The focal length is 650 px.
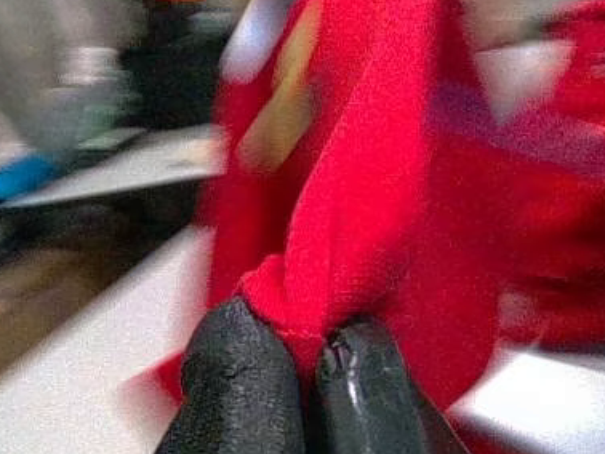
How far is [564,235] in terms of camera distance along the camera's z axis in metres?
0.39

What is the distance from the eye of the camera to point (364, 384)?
0.224 ft

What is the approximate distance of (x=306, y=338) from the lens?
7.7 centimetres

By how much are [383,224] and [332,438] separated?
3.5cm

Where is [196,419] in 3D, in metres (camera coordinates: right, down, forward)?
(-0.011, 0.020, 0.065)

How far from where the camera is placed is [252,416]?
64 mm

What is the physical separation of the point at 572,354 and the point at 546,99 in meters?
0.27

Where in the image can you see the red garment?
[362,195]

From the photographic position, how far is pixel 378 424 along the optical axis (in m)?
0.06

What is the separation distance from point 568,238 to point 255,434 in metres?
0.36

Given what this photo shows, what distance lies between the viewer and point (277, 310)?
81 millimetres

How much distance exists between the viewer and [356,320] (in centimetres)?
8.0

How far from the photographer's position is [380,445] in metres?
0.06

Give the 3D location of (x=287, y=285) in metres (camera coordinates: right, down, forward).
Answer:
(-0.002, 0.008, 0.086)
